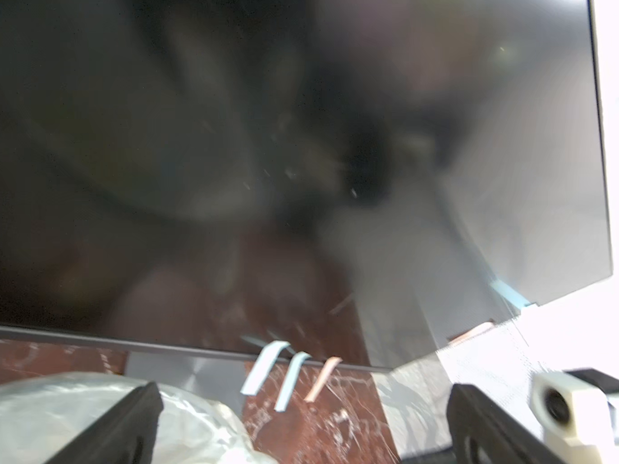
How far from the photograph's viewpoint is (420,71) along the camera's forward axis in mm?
130

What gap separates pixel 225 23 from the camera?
10.1 centimetres

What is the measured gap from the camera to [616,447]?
0.182 m

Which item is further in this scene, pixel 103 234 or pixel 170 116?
pixel 103 234

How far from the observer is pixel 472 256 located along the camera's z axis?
10.89 inches

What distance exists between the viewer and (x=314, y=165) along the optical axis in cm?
15.7

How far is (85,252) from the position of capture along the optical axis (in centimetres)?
17.0

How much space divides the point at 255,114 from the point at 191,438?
0.178 m

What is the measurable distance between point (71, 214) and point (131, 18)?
0.322 ft

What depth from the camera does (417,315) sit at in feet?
1.205

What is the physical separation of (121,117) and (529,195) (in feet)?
0.835

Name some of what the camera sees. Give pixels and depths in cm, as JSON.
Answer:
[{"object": "pinkish strip", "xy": [322, 378], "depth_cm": 43.6}]

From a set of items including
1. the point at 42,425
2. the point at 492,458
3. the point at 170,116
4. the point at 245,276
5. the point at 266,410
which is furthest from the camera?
the point at 266,410

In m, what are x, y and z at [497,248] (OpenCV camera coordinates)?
(0.169, 0.014, 0.277)

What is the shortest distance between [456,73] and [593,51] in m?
0.067

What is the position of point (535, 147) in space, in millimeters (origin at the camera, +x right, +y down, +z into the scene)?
(135, -47, 183)

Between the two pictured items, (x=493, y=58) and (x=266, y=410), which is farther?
(x=266, y=410)

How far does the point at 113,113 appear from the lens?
0.378 feet
